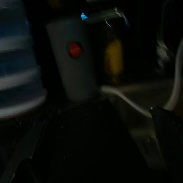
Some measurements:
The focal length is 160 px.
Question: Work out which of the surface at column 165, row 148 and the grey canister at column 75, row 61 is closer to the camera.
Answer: The surface at column 165, row 148

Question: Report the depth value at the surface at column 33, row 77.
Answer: About 19.0 inches

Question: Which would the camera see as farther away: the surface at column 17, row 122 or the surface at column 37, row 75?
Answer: The surface at column 37, row 75

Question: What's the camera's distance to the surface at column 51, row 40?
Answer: About 17.2 inches

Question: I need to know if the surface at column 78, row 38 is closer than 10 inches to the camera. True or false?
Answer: False

